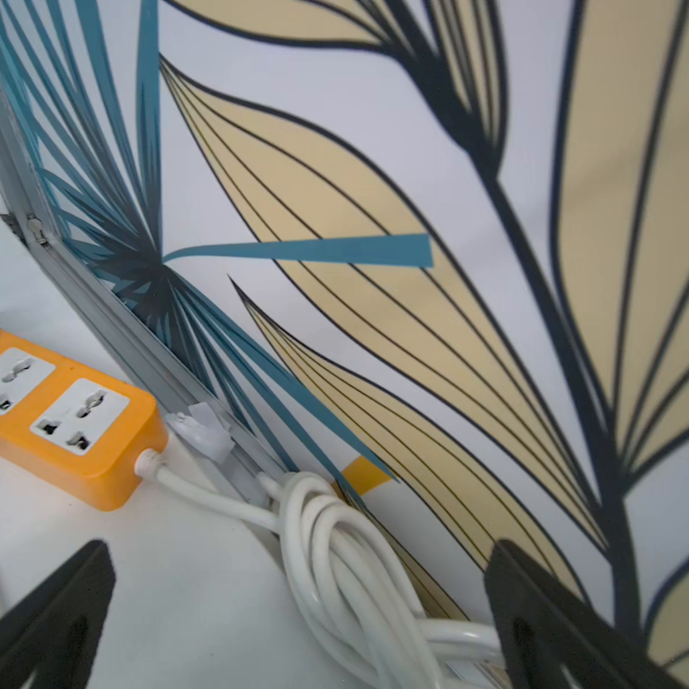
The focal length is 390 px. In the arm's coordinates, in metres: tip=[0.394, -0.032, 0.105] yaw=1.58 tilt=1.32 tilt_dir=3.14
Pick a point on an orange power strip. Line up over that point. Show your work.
Orange power strip: pixel (22, 406)
Spot straight below the gripper: (290, 662)
Offset right in the image ~ -0.140 m
Offset up in the image ~ 0.089 m
Image right, in the arm's axes = (cos(yaw), sin(yaw)) = (cos(1.58), sin(1.58)) = (-0.009, 1.000)
Image up, in the arm's axes = (-sin(yaw), cos(yaw)) = (-1.000, -0.009)
Move = offset right * image right + offset up * image up = -0.140 * (-0.009, 1.000) + 0.089 * (-1.000, -0.009) = (-0.088, -0.141) m
Target = tip + move = (0.394, -0.032) + (-0.088, -0.141) = (0.306, -0.173) m
Length of the move = sqrt((-0.088)**2 + (-0.141)**2) = 0.166 m
Already lined up (within 0.02 m)? 0.166 >= 0.02, so no
